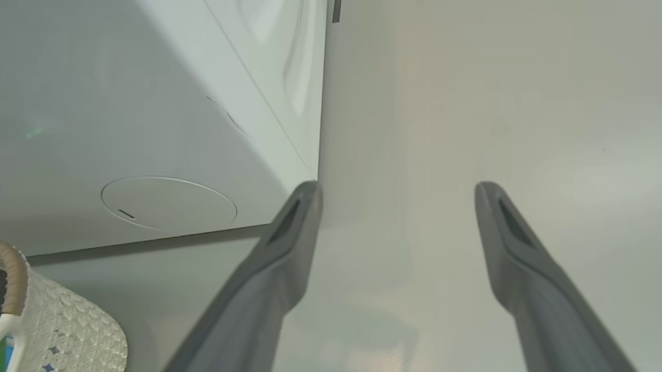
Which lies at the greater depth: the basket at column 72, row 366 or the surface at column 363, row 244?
the surface at column 363, row 244
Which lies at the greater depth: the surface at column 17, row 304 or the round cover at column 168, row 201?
the round cover at column 168, row 201
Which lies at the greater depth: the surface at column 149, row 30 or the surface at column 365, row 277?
the surface at column 365, row 277
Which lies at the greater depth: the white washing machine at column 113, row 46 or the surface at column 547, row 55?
the surface at column 547, row 55
